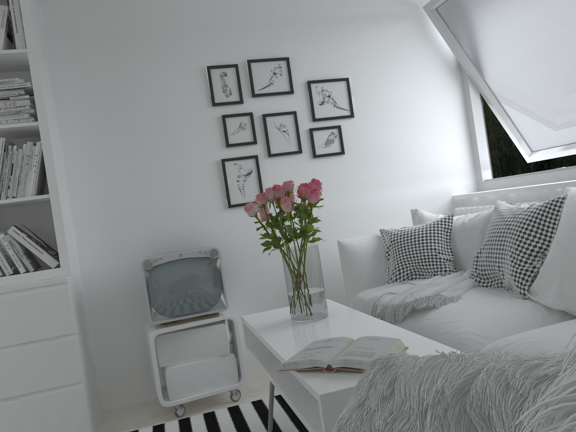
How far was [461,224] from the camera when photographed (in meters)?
2.83

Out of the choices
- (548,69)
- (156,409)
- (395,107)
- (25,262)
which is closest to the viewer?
(25,262)

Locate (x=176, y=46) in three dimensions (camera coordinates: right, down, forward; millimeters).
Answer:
(-679, -1033, 3050)

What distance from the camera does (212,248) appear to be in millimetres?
2677

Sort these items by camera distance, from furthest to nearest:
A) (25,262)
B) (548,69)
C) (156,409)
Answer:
(548,69), (156,409), (25,262)

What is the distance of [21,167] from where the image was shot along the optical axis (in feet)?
8.48

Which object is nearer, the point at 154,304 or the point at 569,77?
the point at 154,304

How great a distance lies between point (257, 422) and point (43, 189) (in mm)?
1685

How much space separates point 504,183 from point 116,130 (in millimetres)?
2483

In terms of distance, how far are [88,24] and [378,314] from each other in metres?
2.33

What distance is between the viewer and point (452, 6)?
324 centimetres

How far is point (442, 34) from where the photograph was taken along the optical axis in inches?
135

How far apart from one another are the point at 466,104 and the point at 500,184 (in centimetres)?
64

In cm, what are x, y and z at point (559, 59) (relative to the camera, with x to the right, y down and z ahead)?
(156, -90, 286)

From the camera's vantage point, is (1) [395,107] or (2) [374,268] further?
(1) [395,107]

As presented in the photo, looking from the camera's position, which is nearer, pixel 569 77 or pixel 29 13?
pixel 29 13

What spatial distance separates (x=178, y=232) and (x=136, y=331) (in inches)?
24.9

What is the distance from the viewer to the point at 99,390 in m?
2.88

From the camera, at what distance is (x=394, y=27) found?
11.3ft

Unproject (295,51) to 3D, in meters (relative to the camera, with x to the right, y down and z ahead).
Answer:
(0.05, -1.07, 3.24)

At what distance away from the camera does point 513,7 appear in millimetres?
2874

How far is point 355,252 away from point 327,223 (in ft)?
1.13

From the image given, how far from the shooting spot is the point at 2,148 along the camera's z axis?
8.38 ft
